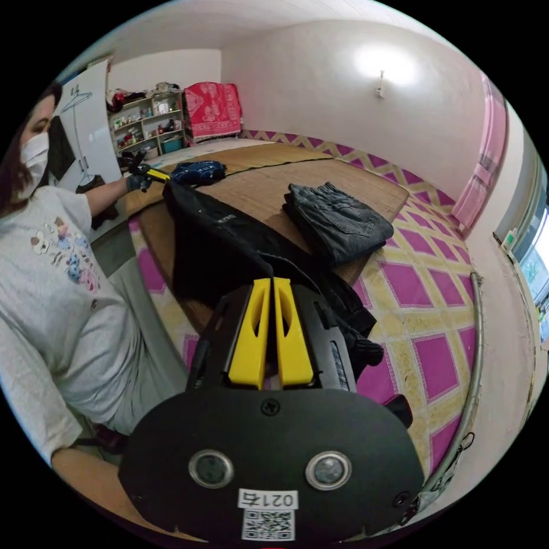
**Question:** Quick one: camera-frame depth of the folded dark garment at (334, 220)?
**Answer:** 52.8 centimetres.

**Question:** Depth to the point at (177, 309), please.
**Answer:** 39.2 centimetres.

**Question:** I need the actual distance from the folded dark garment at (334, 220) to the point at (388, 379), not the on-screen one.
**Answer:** 50.2 centimetres.

